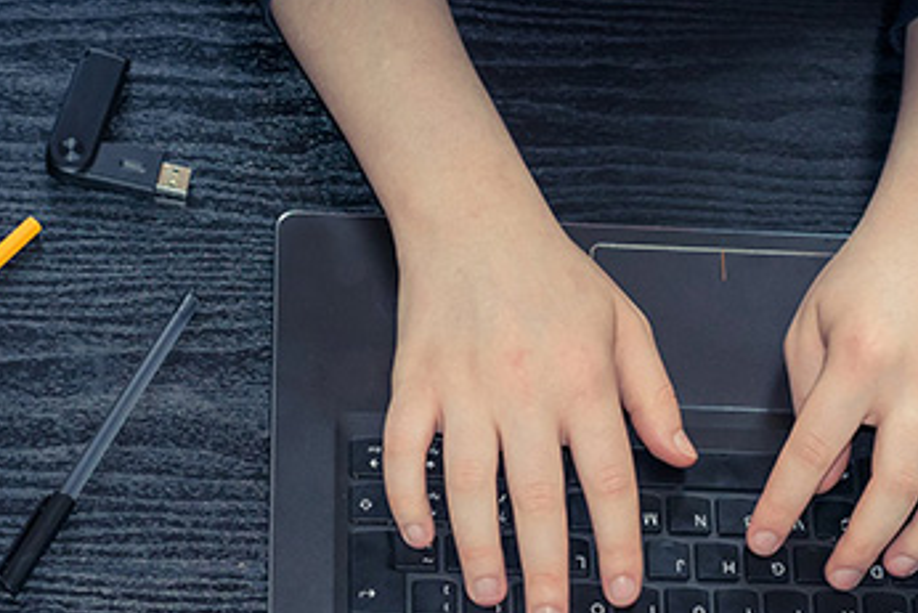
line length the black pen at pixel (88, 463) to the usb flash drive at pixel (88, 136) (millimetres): 135
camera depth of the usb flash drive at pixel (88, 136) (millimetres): 719
